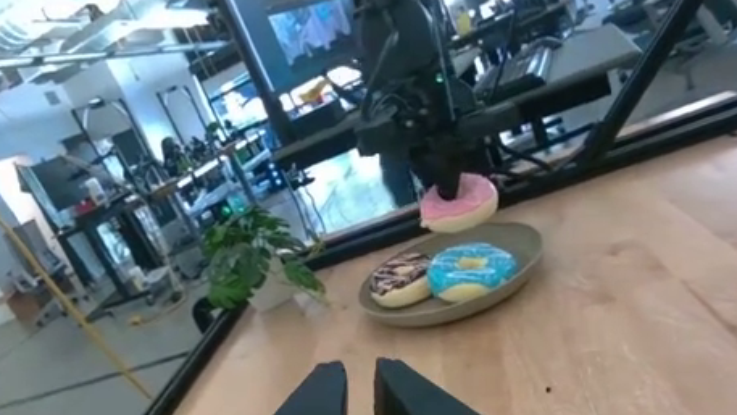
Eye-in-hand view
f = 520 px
Which side of the grey plate located at (x=512, y=236) would you tap to send it toward the middle of the picture, left or right?
Options: right | left
right
As a diptych made by cutting this image in two, which panel omits the part of the grey plate located at (x=512, y=236), right or left?
Options: left | right
left
